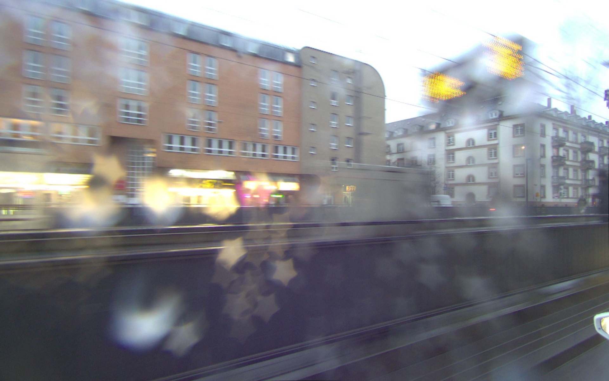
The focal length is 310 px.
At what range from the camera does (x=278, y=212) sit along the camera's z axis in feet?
50.7

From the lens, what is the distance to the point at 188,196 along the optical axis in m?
32.7

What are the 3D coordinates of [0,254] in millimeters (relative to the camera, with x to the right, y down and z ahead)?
(-7798, 1508, 7943)

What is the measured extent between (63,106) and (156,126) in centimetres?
795

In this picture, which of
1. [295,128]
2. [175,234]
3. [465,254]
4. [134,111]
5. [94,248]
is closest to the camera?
[465,254]

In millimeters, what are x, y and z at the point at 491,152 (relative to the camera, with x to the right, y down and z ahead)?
(31792, -6677, 53695)

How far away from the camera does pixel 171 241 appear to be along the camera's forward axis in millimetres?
9982

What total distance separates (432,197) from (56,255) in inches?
353

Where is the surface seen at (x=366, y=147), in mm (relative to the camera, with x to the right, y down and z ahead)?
(8174, -5937, 42930)

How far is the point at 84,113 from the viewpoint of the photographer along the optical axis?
90.5 feet

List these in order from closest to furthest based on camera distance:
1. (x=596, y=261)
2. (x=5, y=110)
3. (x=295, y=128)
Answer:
(x=596, y=261), (x=5, y=110), (x=295, y=128)

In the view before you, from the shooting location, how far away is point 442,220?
335 cm

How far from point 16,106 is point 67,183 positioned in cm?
683

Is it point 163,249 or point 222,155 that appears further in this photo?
point 222,155

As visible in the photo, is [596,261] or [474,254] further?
[596,261]

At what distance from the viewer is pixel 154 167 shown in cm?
3043

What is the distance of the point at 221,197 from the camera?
4020cm

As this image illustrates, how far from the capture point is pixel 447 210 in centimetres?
323

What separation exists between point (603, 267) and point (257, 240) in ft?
28.7

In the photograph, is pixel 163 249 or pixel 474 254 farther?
pixel 163 249

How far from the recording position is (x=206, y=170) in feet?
109

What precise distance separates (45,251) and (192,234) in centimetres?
375

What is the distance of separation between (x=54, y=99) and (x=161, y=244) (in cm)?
2564
